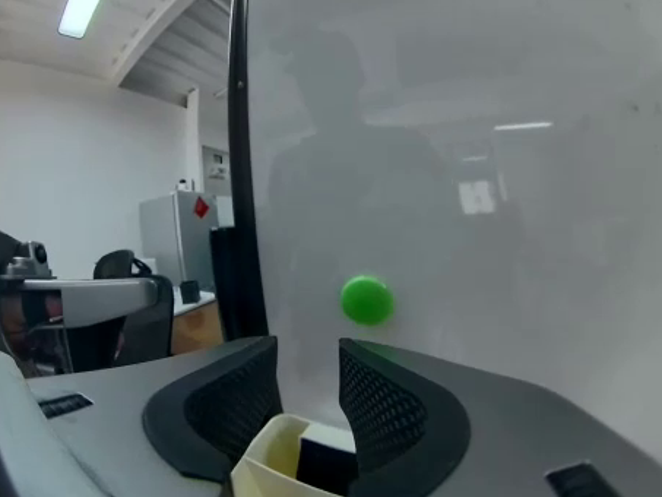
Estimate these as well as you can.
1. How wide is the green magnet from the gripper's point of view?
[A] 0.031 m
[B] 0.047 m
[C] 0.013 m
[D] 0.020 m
[A] 0.031 m
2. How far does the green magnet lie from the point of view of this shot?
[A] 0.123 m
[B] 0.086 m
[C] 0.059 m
[A] 0.123 m
